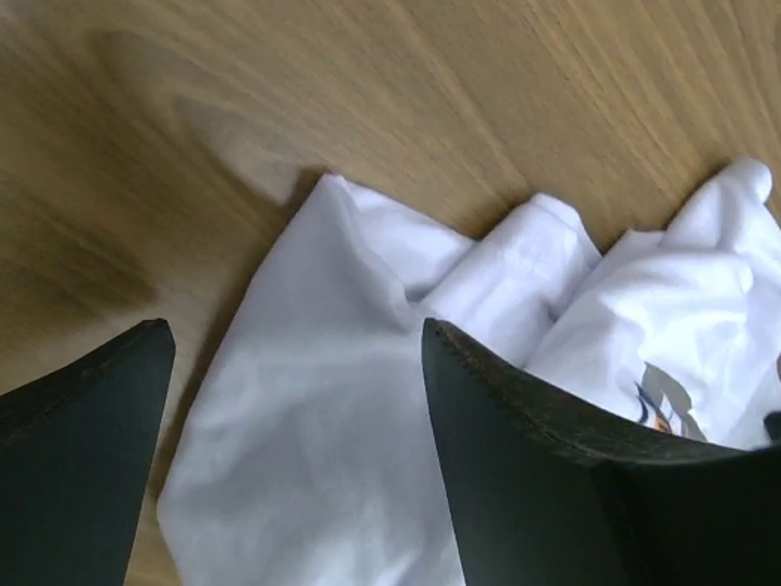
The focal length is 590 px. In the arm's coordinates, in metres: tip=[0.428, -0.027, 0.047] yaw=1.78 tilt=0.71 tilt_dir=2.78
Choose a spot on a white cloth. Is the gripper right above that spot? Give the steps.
White cloth: at (303, 506)
Spot straight below the gripper: (269, 306)
Error right in the image ≈ 0.001 m
Error up in the image ≈ -0.054 m
Image right, in the arm's axes = (cos(yaw), sin(yaw)) = (cos(1.78), sin(1.78)) = (-0.208, 0.978)
Image up, in the arm's axes = (-sin(yaw), cos(yaw)) = (-0.978, -0.208)
Move = error right × image right + error up × image up = 0.001 × (-0.208, 0.978) + (-0.054) × (-0.978, -0.208) = (0.053, 0.012) m
Goal = tip + move = (0.428, -0.027) + (0.053, 0.012) = (0.481, -0.015) m
Length of the move = √(0.053² + 0.012²) = 0.054 m
Lined up (within 0.02 m)? 0.054 ≥ 0.02, so no
